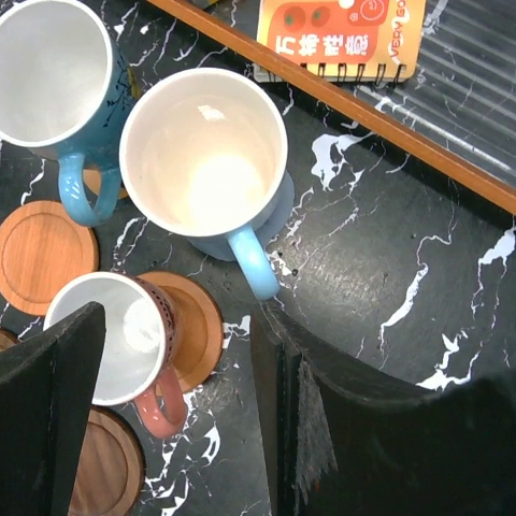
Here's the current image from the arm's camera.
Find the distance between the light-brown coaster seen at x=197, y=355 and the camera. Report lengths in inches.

The light-brown coaster seen at x=197, y=355 sits about 11.7 inches away.

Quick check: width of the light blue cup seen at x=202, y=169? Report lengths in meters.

Close to 0.075 meters.

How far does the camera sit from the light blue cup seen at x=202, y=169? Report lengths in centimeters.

21.2 centimeters from the camera.

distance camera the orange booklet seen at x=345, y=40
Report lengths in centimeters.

About 28.0 centimeters from the camera.

